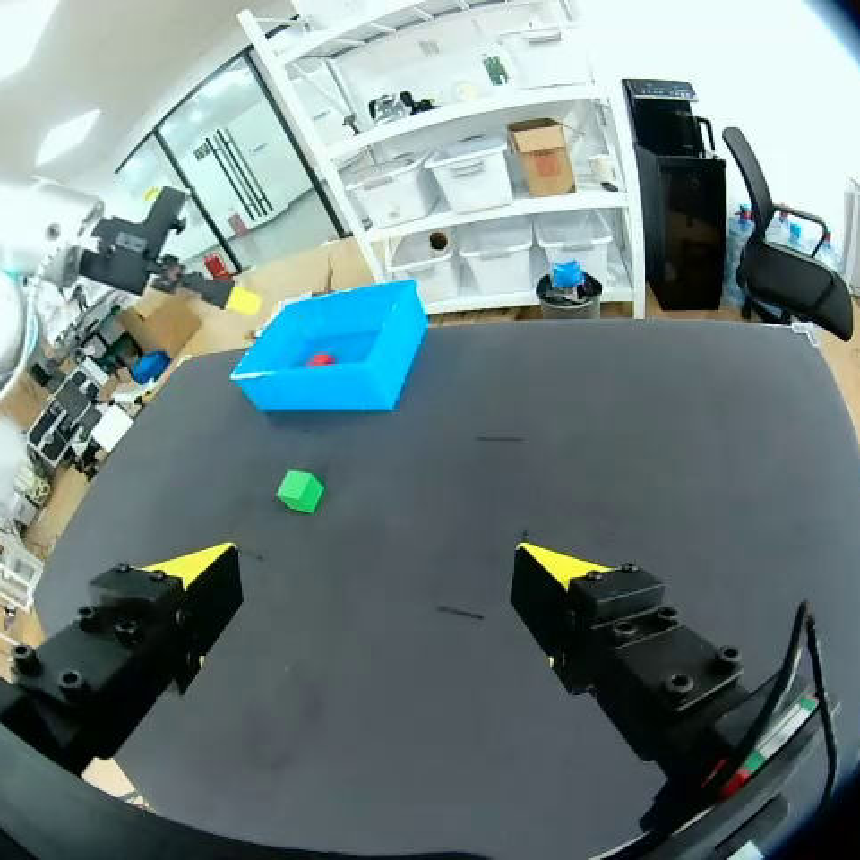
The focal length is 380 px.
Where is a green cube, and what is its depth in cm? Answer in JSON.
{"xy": [301, 490], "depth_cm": 35.3}
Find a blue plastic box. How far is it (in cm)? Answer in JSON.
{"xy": [344, 380], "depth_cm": 40.2}
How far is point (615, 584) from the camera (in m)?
0.069
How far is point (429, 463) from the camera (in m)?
0.354
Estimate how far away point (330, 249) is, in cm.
319.4
